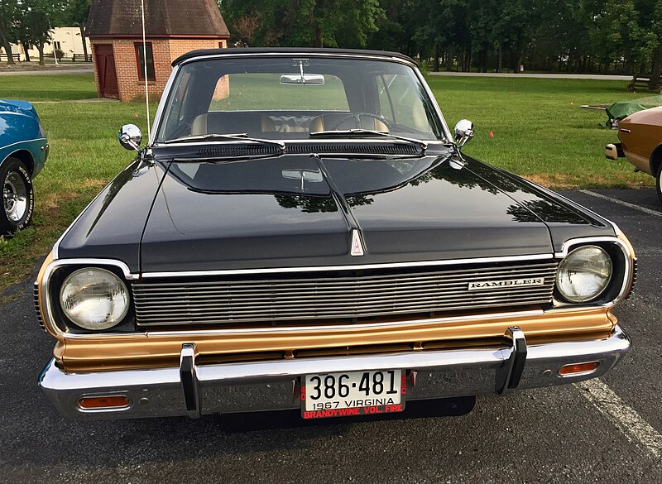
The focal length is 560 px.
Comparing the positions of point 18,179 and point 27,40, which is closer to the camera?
point 18,179

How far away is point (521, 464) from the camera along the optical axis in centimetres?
239

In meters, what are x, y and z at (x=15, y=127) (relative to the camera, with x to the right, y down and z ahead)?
(-3.06, -1.11, 5.40)

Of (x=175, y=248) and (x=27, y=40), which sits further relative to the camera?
(x=27, y=40)

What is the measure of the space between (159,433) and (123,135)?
186cm

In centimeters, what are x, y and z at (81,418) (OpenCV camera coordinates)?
(-91, 65, 204)

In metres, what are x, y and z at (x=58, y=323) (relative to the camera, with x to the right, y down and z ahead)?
(-0.96, 0.29, 1.96)

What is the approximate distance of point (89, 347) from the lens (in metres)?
1.98

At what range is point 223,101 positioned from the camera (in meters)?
3.62

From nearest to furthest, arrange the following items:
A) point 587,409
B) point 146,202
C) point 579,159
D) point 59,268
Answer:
1. point 59,268
2. point 146,202
3. point 587,409
4. point 579,159

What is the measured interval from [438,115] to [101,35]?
74.2ft

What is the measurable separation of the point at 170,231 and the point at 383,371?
923mm

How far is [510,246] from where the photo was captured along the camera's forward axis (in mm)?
2064

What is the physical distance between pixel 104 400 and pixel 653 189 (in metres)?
8.09

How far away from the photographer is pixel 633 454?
2.44 m

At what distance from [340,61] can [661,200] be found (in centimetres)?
504

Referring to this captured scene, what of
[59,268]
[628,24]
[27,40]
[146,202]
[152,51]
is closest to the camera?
[59,268]

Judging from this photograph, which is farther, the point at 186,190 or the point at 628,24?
the point at 628,24

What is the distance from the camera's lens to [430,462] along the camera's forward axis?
2.40m

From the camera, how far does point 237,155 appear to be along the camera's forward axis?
2.95 meters

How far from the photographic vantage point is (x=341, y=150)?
9.98 feet

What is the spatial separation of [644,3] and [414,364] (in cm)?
3534

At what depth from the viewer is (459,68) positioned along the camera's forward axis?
63.4 metres
